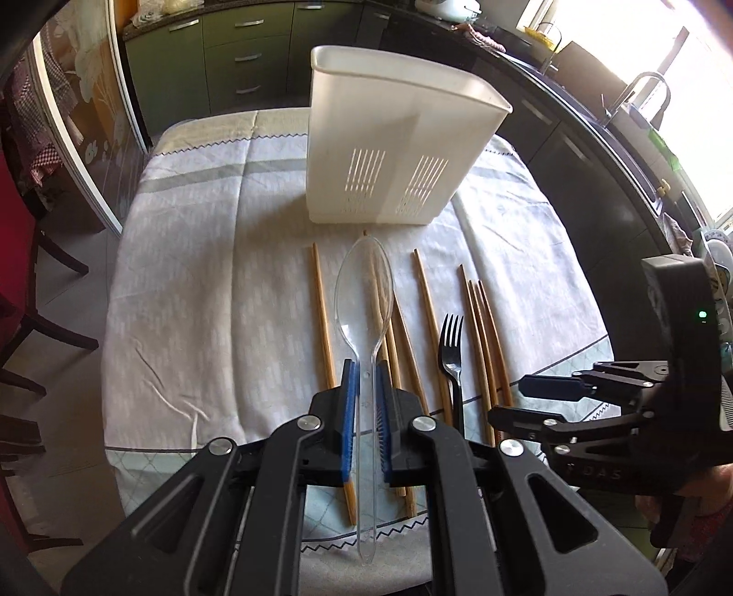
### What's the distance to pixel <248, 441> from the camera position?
Around 17.8 cm.

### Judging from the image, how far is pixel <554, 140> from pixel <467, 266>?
Around 73.5 cm.

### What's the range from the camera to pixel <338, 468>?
Around 6.3 cm.

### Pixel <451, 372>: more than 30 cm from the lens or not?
Nope.

